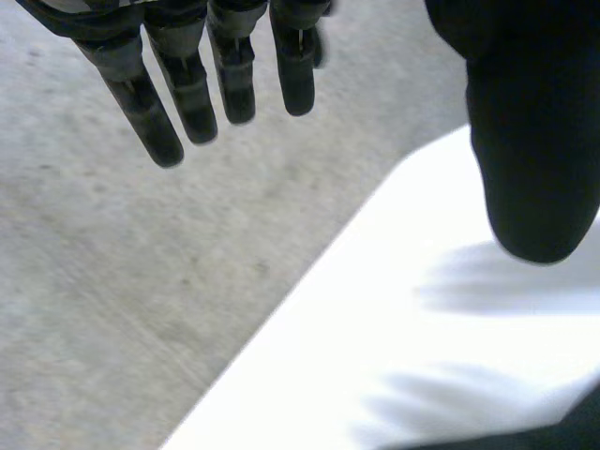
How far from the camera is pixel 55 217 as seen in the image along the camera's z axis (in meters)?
0.553

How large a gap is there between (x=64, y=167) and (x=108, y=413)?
14.98 inches

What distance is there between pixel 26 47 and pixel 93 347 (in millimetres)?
478

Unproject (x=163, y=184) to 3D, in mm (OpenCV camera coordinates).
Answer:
(-235, -75, 629)

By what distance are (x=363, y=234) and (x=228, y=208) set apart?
0.841 ft

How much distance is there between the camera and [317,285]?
0.657m

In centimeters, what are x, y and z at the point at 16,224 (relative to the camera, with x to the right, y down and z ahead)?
(-41.3, -0.5, 53.0)

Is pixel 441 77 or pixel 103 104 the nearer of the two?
pixel 103 104

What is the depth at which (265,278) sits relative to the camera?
0.681 metres

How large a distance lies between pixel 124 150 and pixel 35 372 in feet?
1.168

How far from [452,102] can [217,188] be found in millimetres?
719

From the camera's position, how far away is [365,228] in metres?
0.714

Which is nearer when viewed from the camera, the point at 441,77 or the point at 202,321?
the point at 202,321

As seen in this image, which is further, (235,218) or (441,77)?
(441,77)

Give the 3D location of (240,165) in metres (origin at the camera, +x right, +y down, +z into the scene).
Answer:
(-0.114, -0.119, 0.697)

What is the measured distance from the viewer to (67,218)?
0.559 m

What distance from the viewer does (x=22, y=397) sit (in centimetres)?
50.1

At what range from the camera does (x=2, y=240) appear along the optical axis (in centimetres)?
51.9

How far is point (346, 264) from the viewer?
0.651 meters

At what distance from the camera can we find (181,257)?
623 mm

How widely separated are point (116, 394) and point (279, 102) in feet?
1.955
